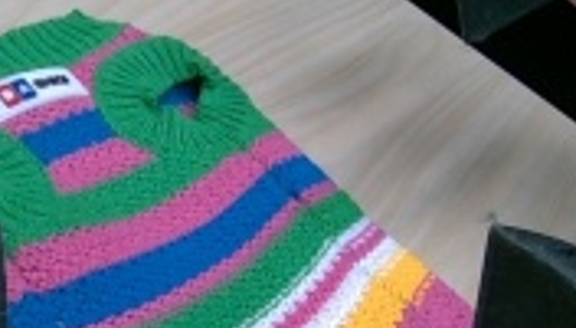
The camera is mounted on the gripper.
Question: Find the real distance, not the image one, between pixel (201, 300) and the sweater @ (207, 309).
Answer: 4 mm.

Question: What is the depth value of the sweater @ (207, 309)?
Answer: 202 mm.

Question: Pixel (86, 231) to pixel (116, 296), how far?
Answer: 22 mm.

Question: Depth of pixel (361, 18) from the viewer?
Answer: 420 mm.

